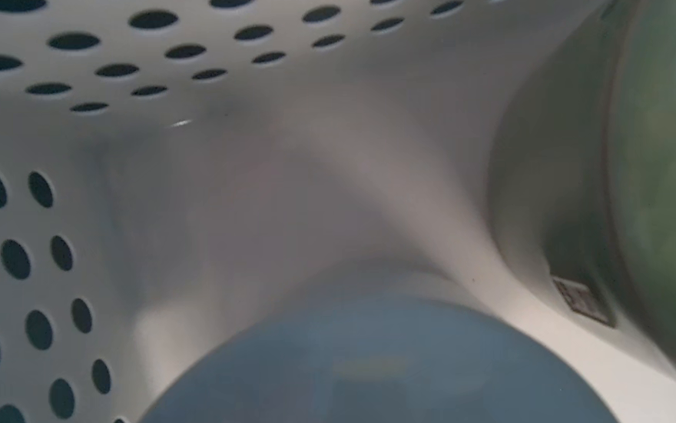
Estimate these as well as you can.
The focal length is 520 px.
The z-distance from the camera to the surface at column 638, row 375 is fourteen centimetres.
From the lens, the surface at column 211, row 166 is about fifteen centimetres away.
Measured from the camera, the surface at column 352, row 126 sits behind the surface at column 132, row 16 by five centimetres.
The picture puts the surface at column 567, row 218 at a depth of eight centimetres.
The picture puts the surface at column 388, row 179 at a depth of fourteen centimetres.
